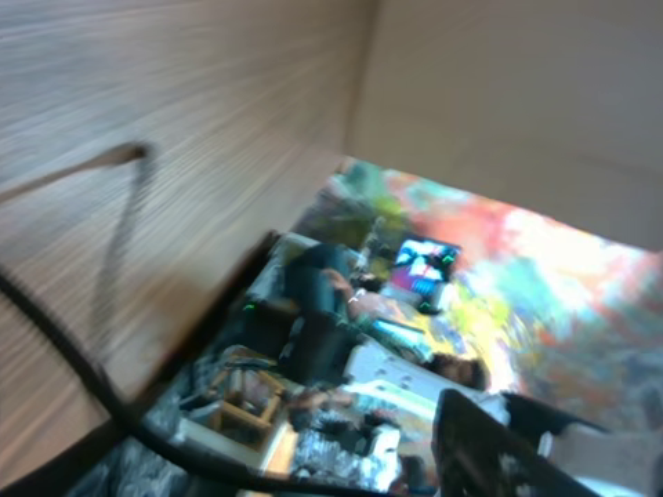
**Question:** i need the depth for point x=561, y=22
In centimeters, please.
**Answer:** 71.2 centimeters.

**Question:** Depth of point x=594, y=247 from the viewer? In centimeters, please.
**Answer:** 227.5 centimeters.

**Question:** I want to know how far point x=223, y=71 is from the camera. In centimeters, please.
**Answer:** 35.4 centimeters.

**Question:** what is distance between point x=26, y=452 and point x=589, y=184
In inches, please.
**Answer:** 35.4 inches.

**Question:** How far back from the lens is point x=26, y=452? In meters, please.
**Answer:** 0.283 meters.

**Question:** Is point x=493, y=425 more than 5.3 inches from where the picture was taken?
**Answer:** Nope.

